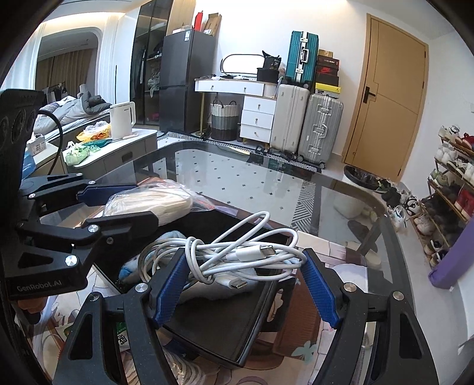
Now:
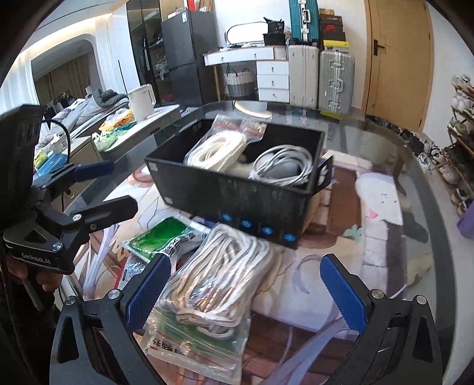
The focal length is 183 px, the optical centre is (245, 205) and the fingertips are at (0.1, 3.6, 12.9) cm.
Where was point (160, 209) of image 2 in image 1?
[99, 286]
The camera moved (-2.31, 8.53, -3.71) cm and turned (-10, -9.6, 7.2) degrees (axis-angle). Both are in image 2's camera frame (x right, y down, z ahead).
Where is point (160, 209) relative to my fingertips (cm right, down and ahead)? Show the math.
Match in image 1: (99, 286)
Lens distortion: too large to triangulate
Depth ≈ 23.5 cm
Right of the camera ≈ -11.9 cm
Down from the camera ≈ 0.6 cm
From the fingertips = (right, down, depth) - fingertips = (-11.9, 0.6, 23.5) - (0.1, 3.6, 12.9) = (-12.0, -3.0, 10.6) cm
Would the fingertips close on that exact spot? no
